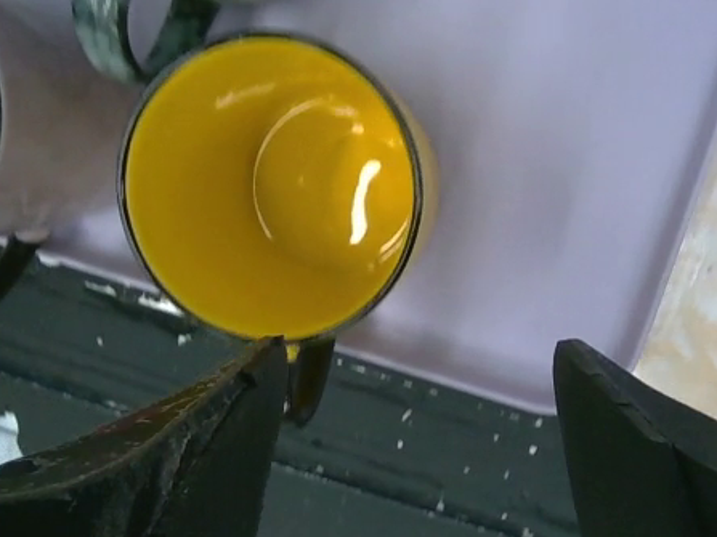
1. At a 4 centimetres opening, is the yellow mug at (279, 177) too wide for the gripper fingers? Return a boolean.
True
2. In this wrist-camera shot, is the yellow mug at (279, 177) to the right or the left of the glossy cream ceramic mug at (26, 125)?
right
